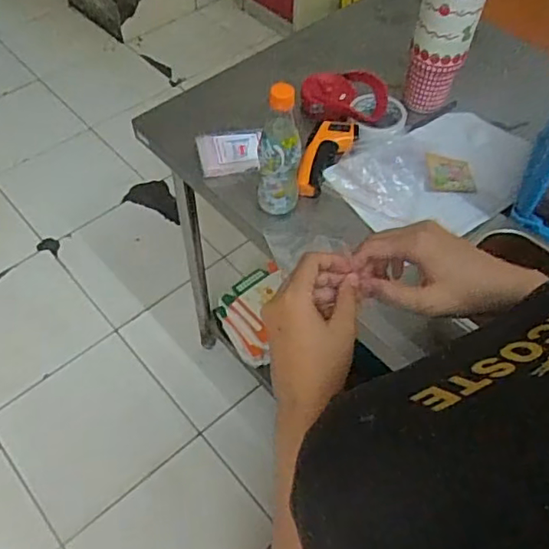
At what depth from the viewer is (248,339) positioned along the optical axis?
141.7 centimetres

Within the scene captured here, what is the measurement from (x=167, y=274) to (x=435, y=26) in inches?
46.29

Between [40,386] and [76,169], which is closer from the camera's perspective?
[40,386]

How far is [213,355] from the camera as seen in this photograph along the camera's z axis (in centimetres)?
171.9

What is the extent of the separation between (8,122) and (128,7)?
858mm

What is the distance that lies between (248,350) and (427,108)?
72.6 cm

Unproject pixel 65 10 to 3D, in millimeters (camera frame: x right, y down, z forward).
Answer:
(-894, -1130, 2428)

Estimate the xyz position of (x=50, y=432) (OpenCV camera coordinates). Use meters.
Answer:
(-0.602, 0.426, 1.552)

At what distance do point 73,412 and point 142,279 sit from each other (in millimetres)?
444

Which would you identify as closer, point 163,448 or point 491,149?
point 491,149

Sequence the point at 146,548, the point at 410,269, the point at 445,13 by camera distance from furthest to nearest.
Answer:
1. the point at 146,548
2. the point at 445,13
3. the point at 410,269

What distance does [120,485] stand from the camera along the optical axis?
1492 millimetres

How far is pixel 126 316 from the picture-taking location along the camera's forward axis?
5.684ft

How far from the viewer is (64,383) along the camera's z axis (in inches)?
63.99

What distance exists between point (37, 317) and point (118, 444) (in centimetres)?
51.0

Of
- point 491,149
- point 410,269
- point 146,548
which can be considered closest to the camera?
point 410,269

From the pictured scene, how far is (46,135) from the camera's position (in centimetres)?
221.5

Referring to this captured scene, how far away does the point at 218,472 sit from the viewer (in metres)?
1.46

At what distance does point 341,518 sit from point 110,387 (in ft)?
4.75

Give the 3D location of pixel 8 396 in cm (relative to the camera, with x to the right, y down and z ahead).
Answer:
(-76.4, 34.8, 165.0)

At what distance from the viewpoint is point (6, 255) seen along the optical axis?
1.99 meters

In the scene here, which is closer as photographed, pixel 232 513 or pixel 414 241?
pixel 414 241

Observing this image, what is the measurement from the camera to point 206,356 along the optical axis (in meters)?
1.72
